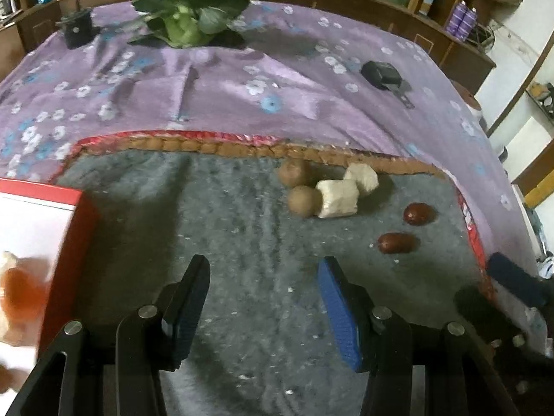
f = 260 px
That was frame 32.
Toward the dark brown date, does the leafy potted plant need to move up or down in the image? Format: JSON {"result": "down"}
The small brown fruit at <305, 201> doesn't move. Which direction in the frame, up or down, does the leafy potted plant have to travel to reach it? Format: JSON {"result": "down"}
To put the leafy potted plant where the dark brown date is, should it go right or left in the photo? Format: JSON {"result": "right"}
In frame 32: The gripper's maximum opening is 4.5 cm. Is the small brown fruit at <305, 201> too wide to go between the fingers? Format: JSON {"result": false}
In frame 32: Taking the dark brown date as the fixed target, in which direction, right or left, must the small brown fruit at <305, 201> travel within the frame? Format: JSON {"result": "right"}
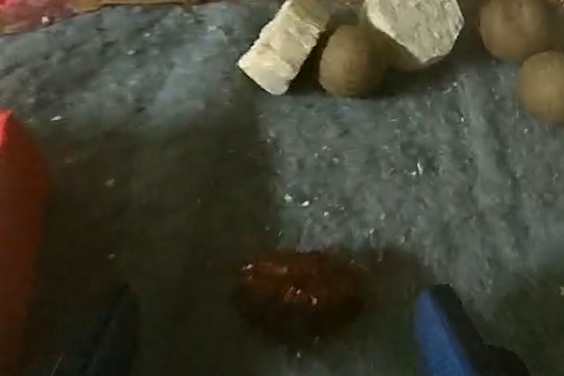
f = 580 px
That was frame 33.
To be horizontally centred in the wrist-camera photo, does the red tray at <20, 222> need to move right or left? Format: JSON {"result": "right"}
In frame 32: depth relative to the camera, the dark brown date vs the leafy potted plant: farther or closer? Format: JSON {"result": "closer"}
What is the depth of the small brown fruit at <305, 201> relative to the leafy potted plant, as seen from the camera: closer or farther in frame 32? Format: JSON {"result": "closer"}
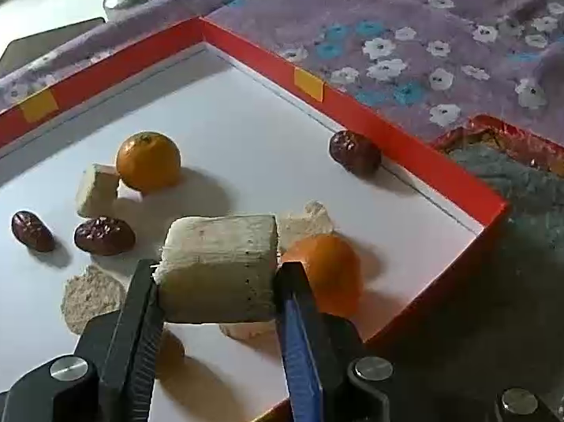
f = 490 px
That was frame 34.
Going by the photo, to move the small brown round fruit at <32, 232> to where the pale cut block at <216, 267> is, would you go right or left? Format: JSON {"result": "right"}
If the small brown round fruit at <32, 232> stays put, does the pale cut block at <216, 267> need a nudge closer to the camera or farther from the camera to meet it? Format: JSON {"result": "farther"}
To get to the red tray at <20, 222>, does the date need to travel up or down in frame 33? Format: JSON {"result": "up"}
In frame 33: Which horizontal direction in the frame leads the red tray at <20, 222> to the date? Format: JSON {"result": "right"}
